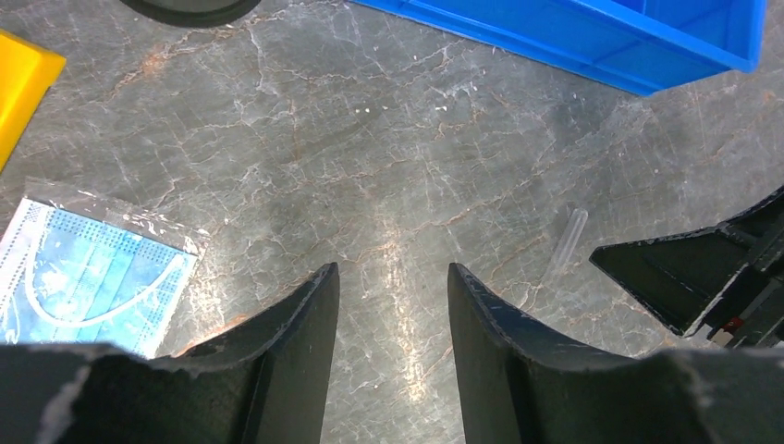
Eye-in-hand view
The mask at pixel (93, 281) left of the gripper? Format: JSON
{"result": true}
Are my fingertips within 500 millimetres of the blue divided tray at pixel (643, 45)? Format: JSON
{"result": true}
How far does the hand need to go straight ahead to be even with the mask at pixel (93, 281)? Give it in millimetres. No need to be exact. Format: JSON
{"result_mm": 42}
